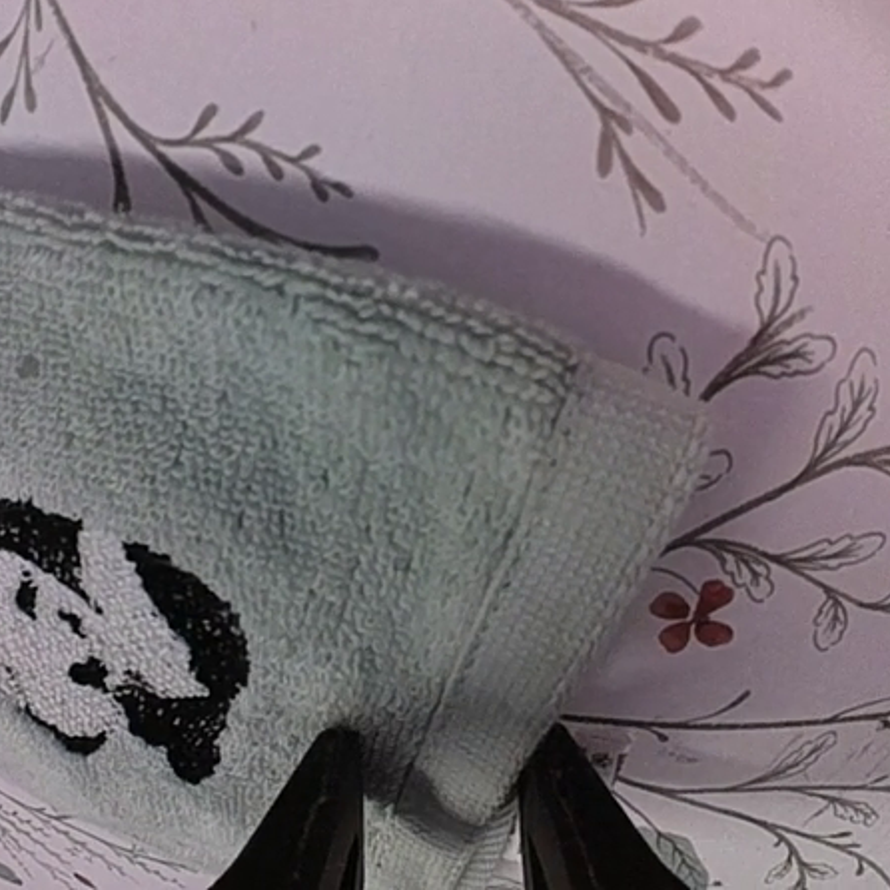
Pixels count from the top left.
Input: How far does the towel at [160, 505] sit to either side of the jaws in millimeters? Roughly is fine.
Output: Left: 36 millimetres
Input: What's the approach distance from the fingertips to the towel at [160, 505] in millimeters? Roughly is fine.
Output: About 7 millimetres
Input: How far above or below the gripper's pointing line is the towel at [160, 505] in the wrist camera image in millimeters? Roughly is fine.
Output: Up: 41 millimetres
